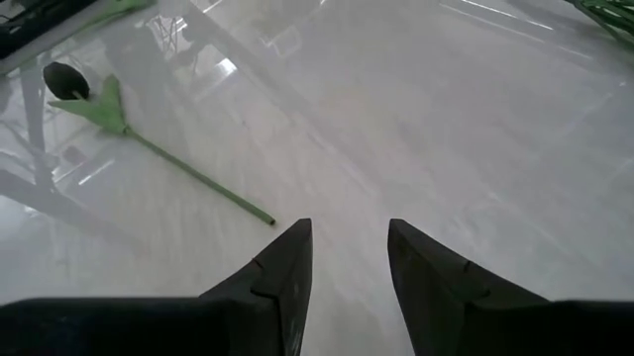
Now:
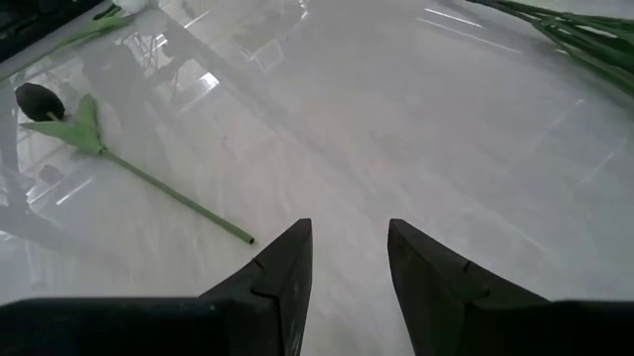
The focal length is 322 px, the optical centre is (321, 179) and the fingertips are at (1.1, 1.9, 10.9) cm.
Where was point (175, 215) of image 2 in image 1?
[197, 196]
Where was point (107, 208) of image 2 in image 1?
[129, 188]
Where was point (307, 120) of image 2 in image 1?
[324, 107]
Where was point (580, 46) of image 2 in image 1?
[627, 28]
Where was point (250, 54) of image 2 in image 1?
[268, 40]
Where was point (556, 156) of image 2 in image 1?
[589, 146]
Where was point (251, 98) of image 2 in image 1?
[268, 85]
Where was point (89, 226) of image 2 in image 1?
[111, 206]
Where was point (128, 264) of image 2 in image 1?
[149, 243]
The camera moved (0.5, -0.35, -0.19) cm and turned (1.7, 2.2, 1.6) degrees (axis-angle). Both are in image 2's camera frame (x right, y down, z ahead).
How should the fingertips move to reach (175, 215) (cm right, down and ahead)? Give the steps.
Same point in image 1: (197, 196)
Lens distortion: small
Corrected for the turn = (197, 196) rotated by (-1.7, -2.2, -1.6) degrees = (183, 210)
Disparity in x = 183 − 175 = 8 px, too small to triangulate
Depth by eye ≈ 20.9 cm
Right of the camera = (x − centre x) × depth / focal length = (175 − 321) × 20.9 / 322 = -9.5 cm
Down from the camera = (y − centre y) × depth / focal length = (215 − 179) × 20.9 / 322 = 2.3 cm
From the fingertips = (right, down, depth) − fingertips = (-9.5, 2.3, 20.9) − (1.1, 1.9, 10.9) = (-10.6, 0.4, 10.0) cm
Between the fingers? no
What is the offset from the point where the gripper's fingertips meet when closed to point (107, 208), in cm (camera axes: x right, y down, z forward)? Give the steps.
Same point in image 1: (129, 188)
Lens distortion: small
Corrected for the turn = (129, 188) rotated by (-1.7, -2.2, -1.6) degrees = (112, 204)
Disparity in x = 112 − 107 = 5 px, too small to triangulate
Depth by eye ≈ 23.2 cm
Right of the camera ≈ -15.7 cm
Down from the camera ≈ 2.1 cm
From the fingertips = (right, down, depth) − fingertips = (-15.7, 2.1, 23.2) − (1.1, 1.9, 10.9) = (-16.8, 0.2, 12.3) cm
Between the fingers? no
